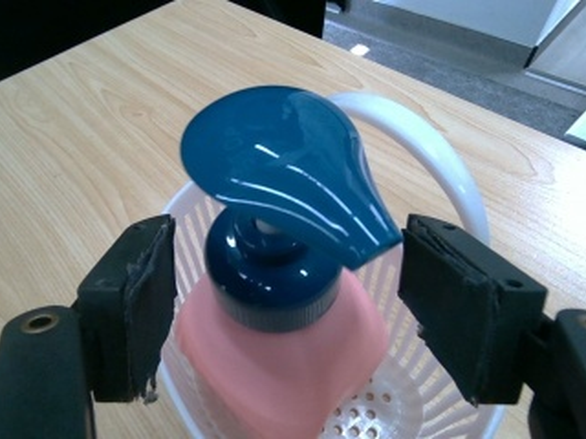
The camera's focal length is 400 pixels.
The estimated depth of the pink bottle at (282, 366) from the camera is 119 mm.
Point (222, 227) lies at roughly 104 mm from the camera.
In the depth comparison of point (57, 88) and point (456, 171), the closer one is point (456, 171).
Point (445, 171) appears at a camera distance of 113 mm.
The range from the camera to point (531, 366) is 71 mm.
